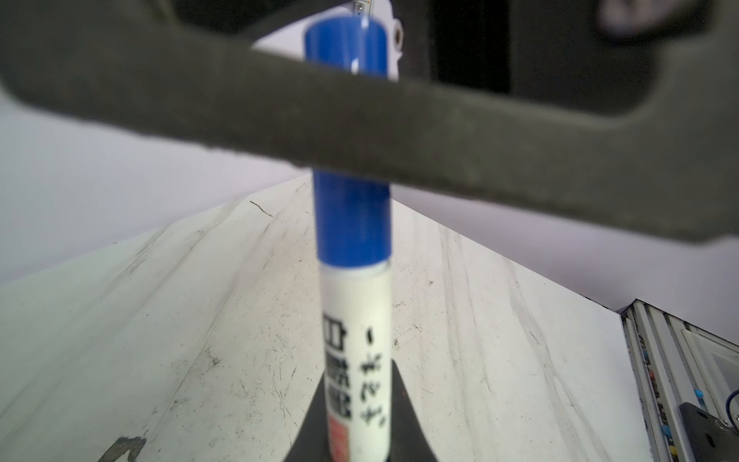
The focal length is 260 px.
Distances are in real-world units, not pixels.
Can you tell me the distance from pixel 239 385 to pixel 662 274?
2.336 feet

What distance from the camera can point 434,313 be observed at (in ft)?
1.313

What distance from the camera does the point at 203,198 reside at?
1.574 ft

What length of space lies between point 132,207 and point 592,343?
739mm

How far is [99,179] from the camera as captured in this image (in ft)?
1.156

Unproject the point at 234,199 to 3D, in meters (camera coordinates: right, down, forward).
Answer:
(-0.262, -0.053, 0.533)

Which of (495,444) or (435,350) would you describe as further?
(435,350)

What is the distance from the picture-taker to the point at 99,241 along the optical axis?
0.377 meters

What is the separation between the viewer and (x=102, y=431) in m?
0.229

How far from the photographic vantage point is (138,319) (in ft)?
1.017

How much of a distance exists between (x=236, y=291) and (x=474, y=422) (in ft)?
1.096

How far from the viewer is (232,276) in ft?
1.260

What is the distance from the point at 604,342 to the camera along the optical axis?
0.416 m

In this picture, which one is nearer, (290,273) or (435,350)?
(435,350)

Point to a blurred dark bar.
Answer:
[399,132]

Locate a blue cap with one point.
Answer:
[351,223]

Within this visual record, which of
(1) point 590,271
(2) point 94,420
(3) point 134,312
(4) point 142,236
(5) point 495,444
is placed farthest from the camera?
(1) point 590,271

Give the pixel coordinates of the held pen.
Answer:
[356, 340]

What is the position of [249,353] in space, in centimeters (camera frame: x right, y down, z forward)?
(-13.2, 13.7, 30.3)

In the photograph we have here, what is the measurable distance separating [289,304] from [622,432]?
436mm
